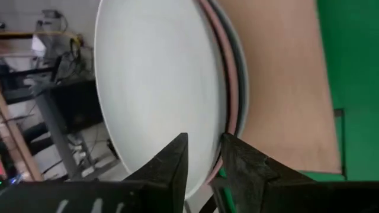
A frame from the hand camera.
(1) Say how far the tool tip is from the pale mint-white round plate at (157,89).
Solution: About 104 mm straight-line.
